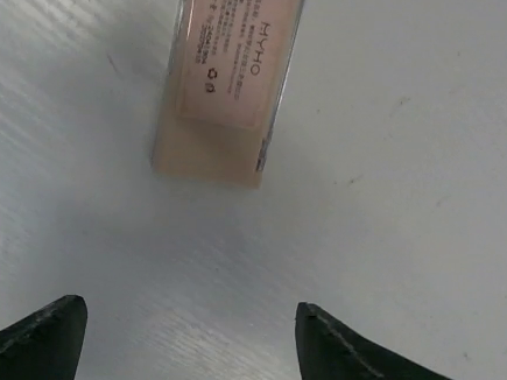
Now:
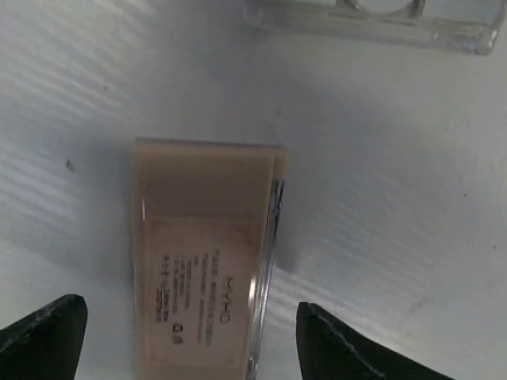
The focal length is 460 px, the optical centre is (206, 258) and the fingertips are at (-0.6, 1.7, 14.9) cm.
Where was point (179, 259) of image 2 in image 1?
out of view
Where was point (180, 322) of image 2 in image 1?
[215, 67]
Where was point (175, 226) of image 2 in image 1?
out of view
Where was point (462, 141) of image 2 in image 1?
out of view
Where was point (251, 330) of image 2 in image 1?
[273, 92]
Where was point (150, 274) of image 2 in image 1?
[200, 6]
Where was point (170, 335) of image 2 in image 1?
[205, 81]
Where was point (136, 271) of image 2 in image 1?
[187, 2]
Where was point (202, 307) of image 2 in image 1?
[238, 52]
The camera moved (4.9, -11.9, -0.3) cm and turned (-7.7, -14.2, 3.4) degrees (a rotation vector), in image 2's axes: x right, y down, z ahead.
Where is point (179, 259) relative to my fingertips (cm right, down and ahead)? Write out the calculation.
In image 1: out of view, so can't triangulate
Estimated depth ≈ 14.8 cm
Right of the camera = (x - centre x) · depth / focal length = (179 - 206) · 14.8 / 460 = -0.9 cm
Down from the camera = (y - centre y) · depth / focal length = (259 - 258) · 14.8 / 460 = 0.0 cm
From the fingertips = (right, down, depth) - fingertips = (-0.9, 0.0, 14.8) - (-0.6, 1.7, 14.9) = (-0.3, -1.7, -0.1) cm
Would closing now pinch that exact spot? maybe
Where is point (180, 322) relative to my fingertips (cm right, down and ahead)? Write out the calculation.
In image 1: (215, 67)
Lens distortion: small
Corrected for the turn = (215, 67) rotated by (7.7, 14.2, -3.4) degrees = (322, -23)
Shift in y = -23 - 322 = -345 px
Pixels from centre = -23 - 258 = -281 px
Depth = (focal length · move down - pixels from centre · move ahead) / shift = (460 · (-11.9) - (-281) · (-0.3)) / (-345) = (-5474 - 84.3) / (-345) = -5558.3 / (-345) = 16.1 cm
Right of the camera = (x - centre x) · depth / focal length = (180 - 206) · 16.1 / 460 = -0.9 cm
Down from the camera = (y - centre y) · depth / focal length = (322 - 258) · 16.1 / 460 = 2.2 cm
From the fingertips = (right, down, depth) - fingertips = (-0.9, 2.2, 16.1) - (-0.6, 1.7, 14.9) = (-0.3, 0.5, 1.2) cm
Would closing now pinch that exact spot? maybe
